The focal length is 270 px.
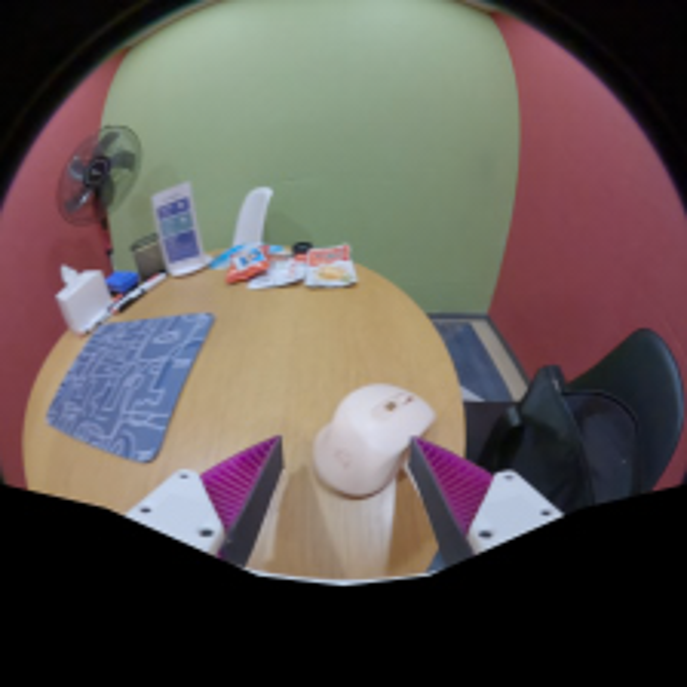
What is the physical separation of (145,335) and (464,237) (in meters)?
1.448

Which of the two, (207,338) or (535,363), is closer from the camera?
(207,338)

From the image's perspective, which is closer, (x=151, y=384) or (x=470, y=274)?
(x=151, y=384)

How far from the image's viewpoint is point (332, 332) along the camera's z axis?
34.0 cm

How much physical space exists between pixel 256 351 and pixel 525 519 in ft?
1.018

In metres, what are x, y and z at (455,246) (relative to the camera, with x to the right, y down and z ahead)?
(0.605, -0.520, 1.304)

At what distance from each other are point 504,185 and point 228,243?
1.500 meters

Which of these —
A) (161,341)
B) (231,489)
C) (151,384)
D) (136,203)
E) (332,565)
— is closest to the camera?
(231,489)

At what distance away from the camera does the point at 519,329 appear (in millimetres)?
1245

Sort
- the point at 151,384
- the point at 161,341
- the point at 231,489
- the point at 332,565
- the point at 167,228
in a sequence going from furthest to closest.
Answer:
the point at 167,228
the point at 161,341
the point at 151,384
the point at 332,565
the point at 231,489

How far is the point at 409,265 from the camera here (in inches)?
54.14

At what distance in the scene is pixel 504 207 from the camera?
1130 millimetres

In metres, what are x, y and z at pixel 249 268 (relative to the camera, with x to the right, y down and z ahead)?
(-0.169, -0.133, 0.449)

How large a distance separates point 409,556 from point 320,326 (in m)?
0.284

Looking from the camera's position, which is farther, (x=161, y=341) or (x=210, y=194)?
(x=210, y=194)

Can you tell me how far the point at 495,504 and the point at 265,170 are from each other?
133.5cm

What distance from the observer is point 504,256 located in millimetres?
1315

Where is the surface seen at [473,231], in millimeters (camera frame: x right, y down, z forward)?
(702, -601, 1241)

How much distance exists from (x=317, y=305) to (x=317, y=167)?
97.8cm

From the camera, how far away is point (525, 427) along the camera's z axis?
12.09 inches

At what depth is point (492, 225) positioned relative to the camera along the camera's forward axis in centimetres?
120.9

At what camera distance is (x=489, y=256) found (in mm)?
1332

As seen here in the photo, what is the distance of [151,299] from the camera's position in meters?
0.430
